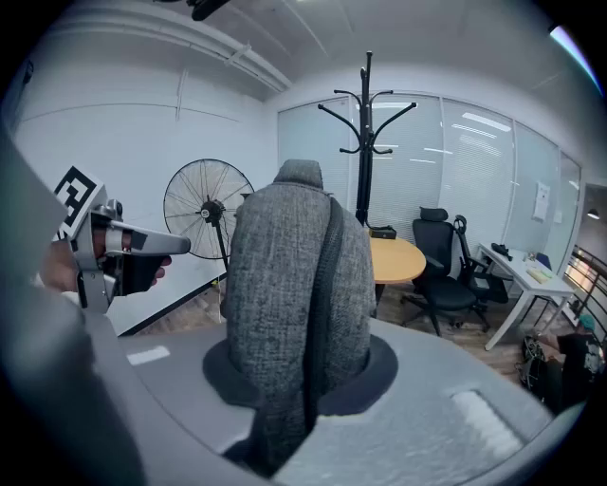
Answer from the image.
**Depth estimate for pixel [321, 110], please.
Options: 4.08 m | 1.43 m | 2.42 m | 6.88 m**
1.43 m

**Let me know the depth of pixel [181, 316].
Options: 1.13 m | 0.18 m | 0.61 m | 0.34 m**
1.13 m

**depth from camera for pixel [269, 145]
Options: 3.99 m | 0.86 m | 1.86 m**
1.86 m

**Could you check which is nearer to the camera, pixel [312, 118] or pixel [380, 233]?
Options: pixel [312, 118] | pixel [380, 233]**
pixel [380, 233]

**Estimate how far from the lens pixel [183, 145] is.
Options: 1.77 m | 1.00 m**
1.00 m

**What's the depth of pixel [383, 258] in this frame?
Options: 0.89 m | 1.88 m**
0.89 m

